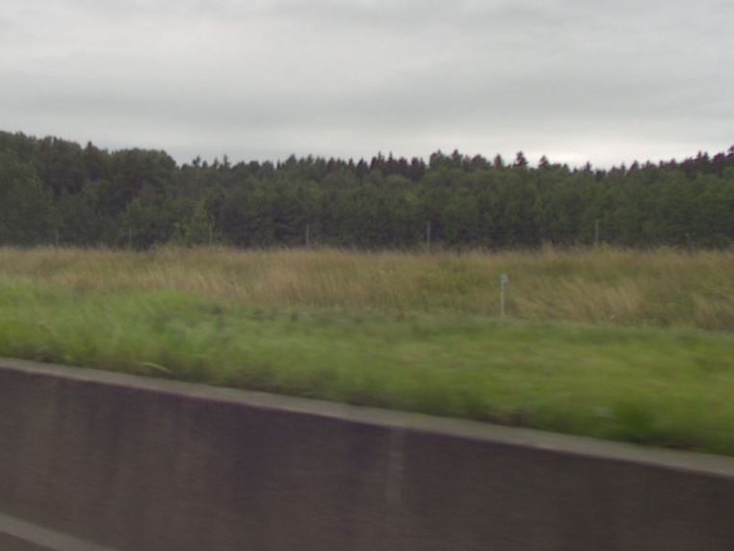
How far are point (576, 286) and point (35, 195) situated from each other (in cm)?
4595

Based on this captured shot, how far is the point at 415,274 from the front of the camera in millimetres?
31004

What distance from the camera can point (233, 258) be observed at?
3965 centimetres

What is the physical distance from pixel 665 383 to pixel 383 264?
30.2 meters

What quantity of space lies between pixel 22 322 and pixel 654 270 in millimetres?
24432

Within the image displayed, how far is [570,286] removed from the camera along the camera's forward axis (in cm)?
2850

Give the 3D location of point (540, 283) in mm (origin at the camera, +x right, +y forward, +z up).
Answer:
(5006, 29387, -185)

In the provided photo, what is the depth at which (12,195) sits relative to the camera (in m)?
65.3

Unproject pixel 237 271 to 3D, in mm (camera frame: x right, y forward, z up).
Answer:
(-4999, 36013, 140)

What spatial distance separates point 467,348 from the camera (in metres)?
5.00

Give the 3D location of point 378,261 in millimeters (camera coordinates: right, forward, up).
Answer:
(320, 34063, 512)

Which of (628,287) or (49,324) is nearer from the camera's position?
(49,324)

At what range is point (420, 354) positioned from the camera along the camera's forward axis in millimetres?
4942

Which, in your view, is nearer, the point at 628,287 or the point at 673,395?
the point at 673,395

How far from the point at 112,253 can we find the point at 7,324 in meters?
38.2

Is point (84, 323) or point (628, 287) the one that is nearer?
point (84, 323)

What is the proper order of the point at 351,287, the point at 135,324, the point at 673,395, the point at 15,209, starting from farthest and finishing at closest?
the point at 15,209
the point at 351,287
the point at 135,324
the point at 673,395

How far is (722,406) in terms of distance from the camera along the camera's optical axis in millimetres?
3087

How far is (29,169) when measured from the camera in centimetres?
6377

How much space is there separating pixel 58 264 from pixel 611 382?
40.7m

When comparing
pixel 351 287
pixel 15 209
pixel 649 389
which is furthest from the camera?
pixel 15 209

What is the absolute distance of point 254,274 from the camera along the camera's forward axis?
3465cm

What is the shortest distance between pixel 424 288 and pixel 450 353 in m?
25.2
